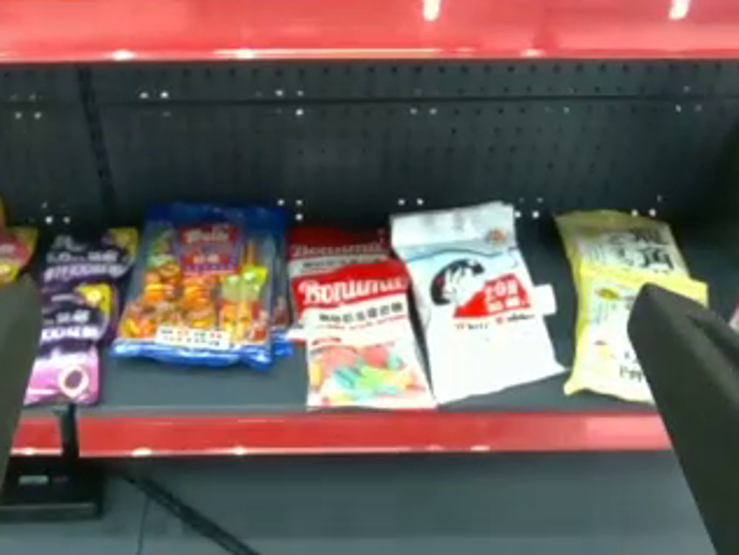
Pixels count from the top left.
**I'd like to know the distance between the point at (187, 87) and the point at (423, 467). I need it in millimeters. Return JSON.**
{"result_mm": 635}

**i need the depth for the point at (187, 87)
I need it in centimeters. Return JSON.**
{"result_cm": 79.6}

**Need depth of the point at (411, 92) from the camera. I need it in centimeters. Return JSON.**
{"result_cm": 83.2}

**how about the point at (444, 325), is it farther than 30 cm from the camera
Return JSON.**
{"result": true}

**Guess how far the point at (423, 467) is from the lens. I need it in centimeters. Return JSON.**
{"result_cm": 112.2}

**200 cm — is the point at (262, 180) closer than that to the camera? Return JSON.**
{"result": true}

